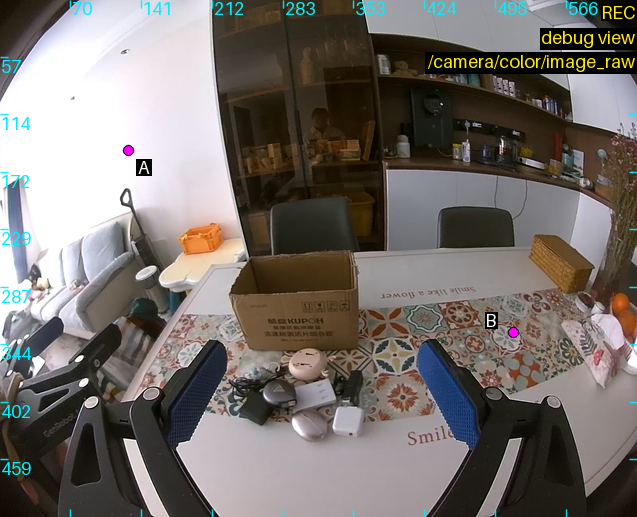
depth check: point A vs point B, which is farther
Point A is farther.
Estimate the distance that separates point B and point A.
They're about 103.3 inches apart.
